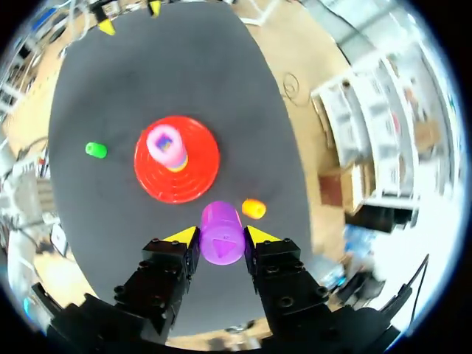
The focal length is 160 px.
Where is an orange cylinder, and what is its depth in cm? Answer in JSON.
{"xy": [254, 209], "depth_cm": 29.4}
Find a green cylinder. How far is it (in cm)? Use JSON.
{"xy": [94, 150], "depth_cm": 22.0}
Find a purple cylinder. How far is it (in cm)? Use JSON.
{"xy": [222, 233], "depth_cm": 9.3}
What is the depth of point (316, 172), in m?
1.30
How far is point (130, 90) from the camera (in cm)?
27.9
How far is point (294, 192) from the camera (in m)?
0.37
